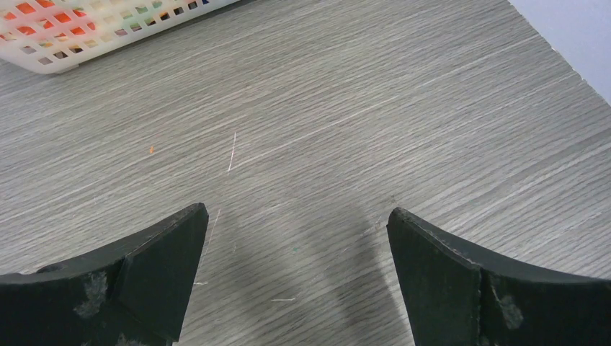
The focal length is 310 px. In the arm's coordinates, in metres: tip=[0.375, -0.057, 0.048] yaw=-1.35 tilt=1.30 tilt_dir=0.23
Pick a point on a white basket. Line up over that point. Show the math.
White basket: at (58, 32)
Going straight down, the gripper lands at: (299, 231)
Error right in the image ~ -0.146 m
Error up in the image ~ 0.114 m
Image right, in the arm's axes = (cos(yaw), sin(yaw)) = (cos(-1.35), sin(-1.35)) = (0.219, -0.976)
Image up, in the arm's axes = (-sin(yaw), cos(yaw)) = (0.976, 0.219)
Move = error right * image right + error up * image up = -0.146 * (0.219, -0.976) + 0.114 * (0.976, 0.219) = (0.079, 0.167) m
New position = tip + move = (0.375, -0.057) + (0.079, 0.167) = (0.454, 0.110) m
Length of the move = sqrt(0.079**2 + 0.167**2) = 0.185 m
Lined up before moving (within 0.02 m)? 0.185 >= 0.02, so no
